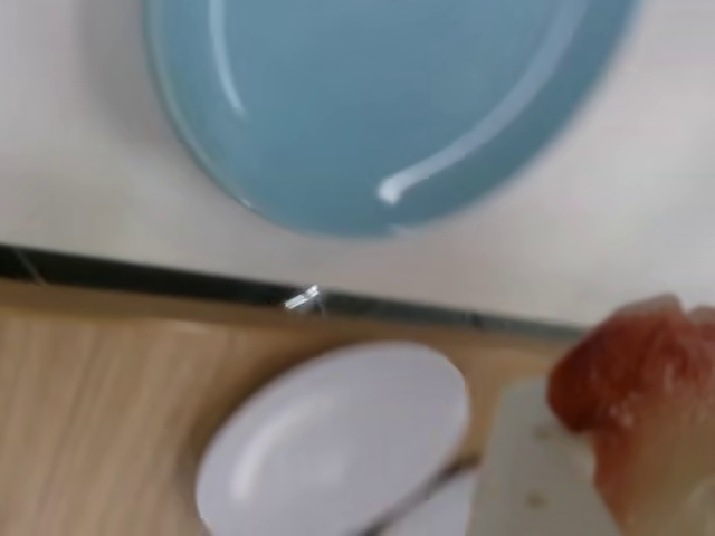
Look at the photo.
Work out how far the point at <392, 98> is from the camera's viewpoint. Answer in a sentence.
The point at <392, 98> appears at a camera distance of 28.1 cm.
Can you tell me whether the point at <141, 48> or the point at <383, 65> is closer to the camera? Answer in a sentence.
Weighing the point at <141, 48> against the point at <383, 65> for camera distance, the nearer is the point at <141, 48>.
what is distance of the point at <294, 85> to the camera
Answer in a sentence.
The estimated depth of the point at <294, 85> from the camera is 26.5 cm.
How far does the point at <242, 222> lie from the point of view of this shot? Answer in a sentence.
In camera coordinates, the point at <242, 222> has a depth of 28.5 cm.
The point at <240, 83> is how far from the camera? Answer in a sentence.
From where the picture was taken, the point at <240, 83> is about 25.8 cm away.
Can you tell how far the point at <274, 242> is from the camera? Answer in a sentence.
From the viewpoint of this photo, the point at <274, 242> is 29.5 cm away.
